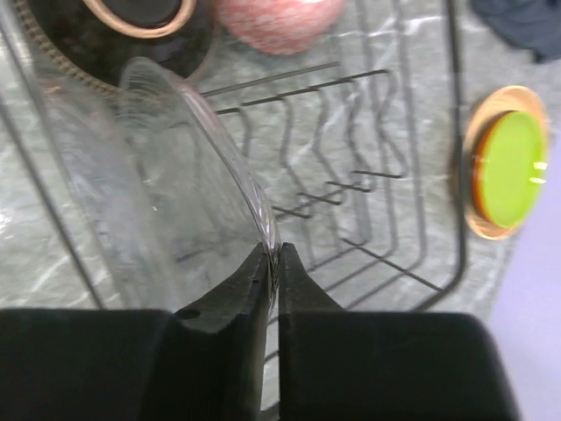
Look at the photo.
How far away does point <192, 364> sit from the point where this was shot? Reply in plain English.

Maybe 41 mm.

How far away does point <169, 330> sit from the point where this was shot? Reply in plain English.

Maybe 34 mm.

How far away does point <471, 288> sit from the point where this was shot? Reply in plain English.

Maybe 508 mm.

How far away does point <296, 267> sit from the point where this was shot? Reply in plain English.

Maybe 111 mm.

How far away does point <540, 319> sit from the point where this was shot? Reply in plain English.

Maybe 518 mm.

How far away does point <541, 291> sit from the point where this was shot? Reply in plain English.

Maybe 529 mm.

